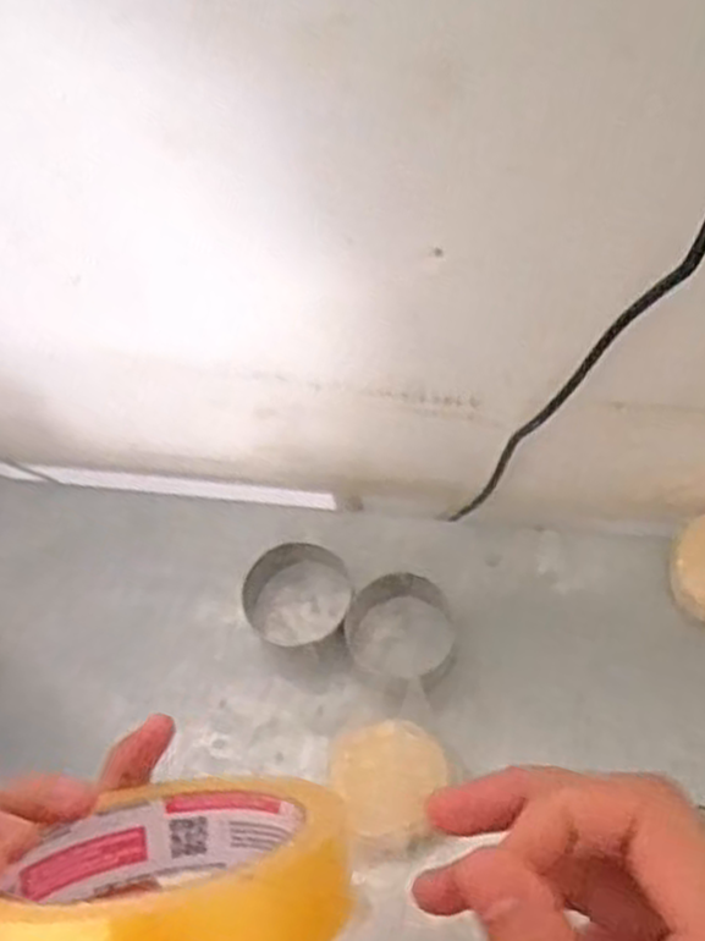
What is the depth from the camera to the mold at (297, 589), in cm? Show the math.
Opposite edges: (240, 596), (352, 596)
Real size across the view ≈ 8.8 cm
Size in the image = 352 - 240 = 112 px
Focal length ≈ 920 px
Distance from the camera = focal length * real size / size in the image = 920 * 8.8 / 112 = 72.3 cm
